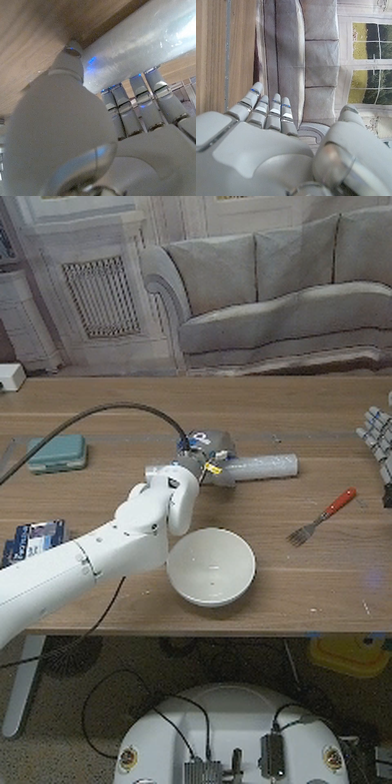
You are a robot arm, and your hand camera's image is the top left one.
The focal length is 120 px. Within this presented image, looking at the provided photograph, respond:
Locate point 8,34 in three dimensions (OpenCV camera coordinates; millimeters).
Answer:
(-66, -44, 107)

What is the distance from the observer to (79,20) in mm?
102

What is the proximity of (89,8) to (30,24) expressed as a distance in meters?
0.044

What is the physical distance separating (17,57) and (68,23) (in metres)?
0.064

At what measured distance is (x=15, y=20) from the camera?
97 mm

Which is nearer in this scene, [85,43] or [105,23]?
[105,23]

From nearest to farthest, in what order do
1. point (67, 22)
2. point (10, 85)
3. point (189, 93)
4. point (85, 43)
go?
point (67, 22) → point (85, 43) → point (10, 85) → point (189, 93)

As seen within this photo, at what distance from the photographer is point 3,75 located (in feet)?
0.521

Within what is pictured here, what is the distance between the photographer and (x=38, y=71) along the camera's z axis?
0.161 metres

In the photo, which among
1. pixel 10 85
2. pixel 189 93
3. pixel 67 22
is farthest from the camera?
pixel 189 93

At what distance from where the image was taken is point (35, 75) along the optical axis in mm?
170

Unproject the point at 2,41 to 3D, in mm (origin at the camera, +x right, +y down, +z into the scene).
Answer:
(-73, -41, 111)

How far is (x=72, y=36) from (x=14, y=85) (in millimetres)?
117

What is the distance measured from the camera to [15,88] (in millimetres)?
195

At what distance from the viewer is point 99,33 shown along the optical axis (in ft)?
0.385

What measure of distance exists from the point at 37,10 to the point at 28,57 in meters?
0.056

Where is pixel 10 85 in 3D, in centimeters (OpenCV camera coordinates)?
(-11.2, -1.5, 18.3)

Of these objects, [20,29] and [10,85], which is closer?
[20,29]

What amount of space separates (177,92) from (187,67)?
16.6cm

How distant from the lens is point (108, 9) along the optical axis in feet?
0.312

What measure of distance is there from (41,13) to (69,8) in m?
0.020

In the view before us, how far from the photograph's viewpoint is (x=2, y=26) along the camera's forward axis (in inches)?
3.92
